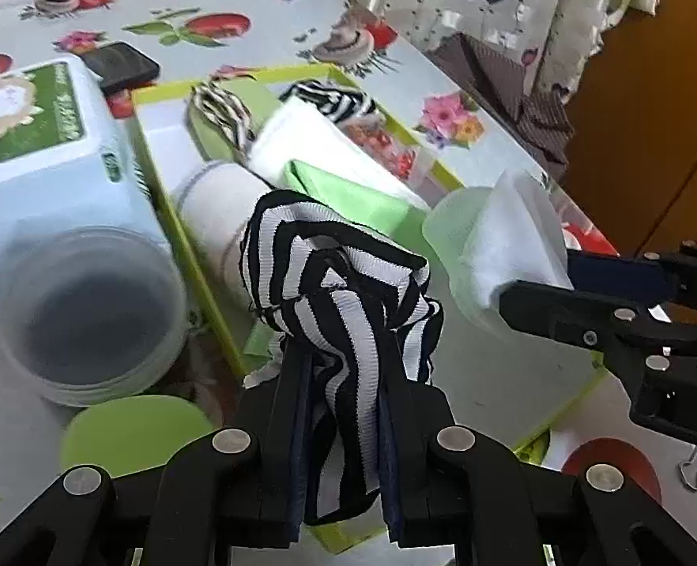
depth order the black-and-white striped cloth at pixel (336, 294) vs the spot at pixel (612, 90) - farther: the spot at pixel (612, 90)
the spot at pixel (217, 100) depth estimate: 0.27m
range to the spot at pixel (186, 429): 0.13m
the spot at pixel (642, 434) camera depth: 0.22m
